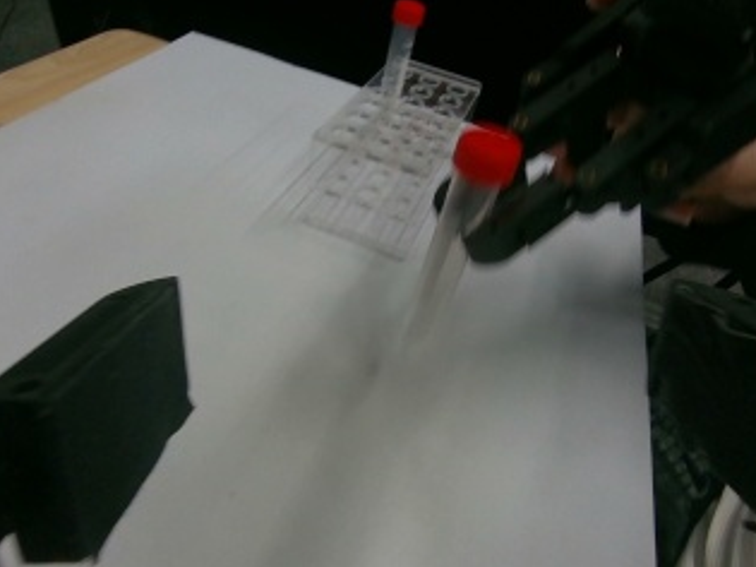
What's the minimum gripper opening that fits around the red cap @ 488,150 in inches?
0.8
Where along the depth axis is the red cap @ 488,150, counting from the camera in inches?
6.7
